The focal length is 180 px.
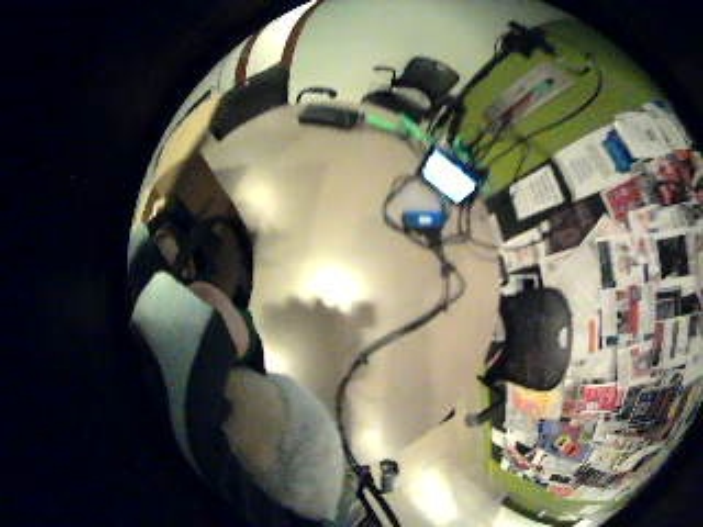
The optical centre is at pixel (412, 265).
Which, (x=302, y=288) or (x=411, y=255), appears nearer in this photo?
(x=302, y=288)

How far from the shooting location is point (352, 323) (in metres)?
0.265

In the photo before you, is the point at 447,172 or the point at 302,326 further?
the point at 447,172

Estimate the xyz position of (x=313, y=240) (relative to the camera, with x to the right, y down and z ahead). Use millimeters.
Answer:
(-161, -41, 263)

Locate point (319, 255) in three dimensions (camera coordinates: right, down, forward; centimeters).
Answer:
(-14.8, -1.6, 26.4)

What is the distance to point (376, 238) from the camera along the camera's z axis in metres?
0.314

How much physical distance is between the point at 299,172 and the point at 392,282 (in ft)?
0.913

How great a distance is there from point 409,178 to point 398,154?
0.256 ft

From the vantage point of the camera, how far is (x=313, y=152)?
0.288 meters

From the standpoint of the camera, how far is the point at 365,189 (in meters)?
0.324

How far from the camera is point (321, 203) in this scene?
28.0cm

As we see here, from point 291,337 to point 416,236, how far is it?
0.285 metres

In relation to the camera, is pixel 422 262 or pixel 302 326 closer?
pixel 302 326

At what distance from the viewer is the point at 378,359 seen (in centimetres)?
27.0

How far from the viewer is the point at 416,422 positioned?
26.8cm

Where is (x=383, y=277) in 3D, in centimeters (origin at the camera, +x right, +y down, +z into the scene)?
(-4.9, 2.1, 30.4)

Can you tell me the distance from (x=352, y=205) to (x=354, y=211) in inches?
0.56

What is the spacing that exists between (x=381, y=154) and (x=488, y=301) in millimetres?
427

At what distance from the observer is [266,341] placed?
19.9cm

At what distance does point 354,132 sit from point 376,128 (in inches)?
2.56

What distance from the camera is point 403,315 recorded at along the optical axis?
11.91 inches
